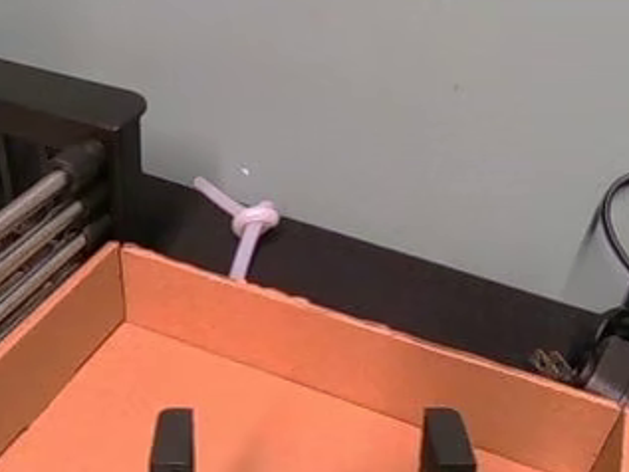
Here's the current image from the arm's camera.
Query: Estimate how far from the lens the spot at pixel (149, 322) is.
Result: Roughly 0.327 m
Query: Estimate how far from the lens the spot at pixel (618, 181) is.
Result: Roughly 0.329 m
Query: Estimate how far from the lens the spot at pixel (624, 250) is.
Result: Roughly 0.343 m
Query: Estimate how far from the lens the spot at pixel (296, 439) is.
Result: Roughly 0.289 m
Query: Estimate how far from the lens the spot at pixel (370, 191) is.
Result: Roughly 0.386 m
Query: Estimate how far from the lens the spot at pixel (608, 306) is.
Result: Roughly 0.363 m
